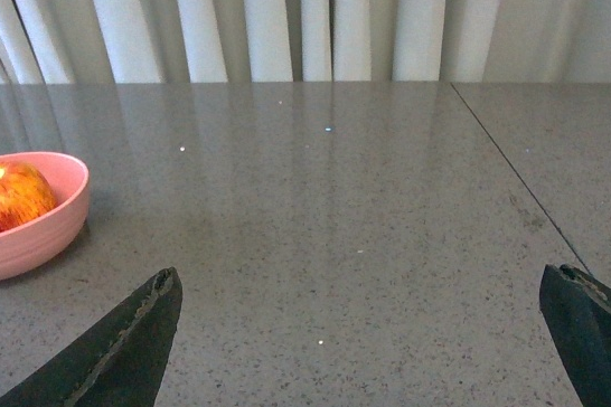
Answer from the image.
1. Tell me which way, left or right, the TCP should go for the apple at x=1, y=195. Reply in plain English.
From the hand's current position, the apple at x=1, y=195 is to the left.
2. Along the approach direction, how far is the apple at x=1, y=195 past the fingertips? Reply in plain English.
The along-axis distance from the fingertips to the apple at x=1, y=195 works out to 19.6 cm.
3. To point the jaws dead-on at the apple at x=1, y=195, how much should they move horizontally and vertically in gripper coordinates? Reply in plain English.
The sideways and vertical offset from the gripper's axis to the apple at x=1, y=195 is 23.5 cm to the left and 10.3 cm down.
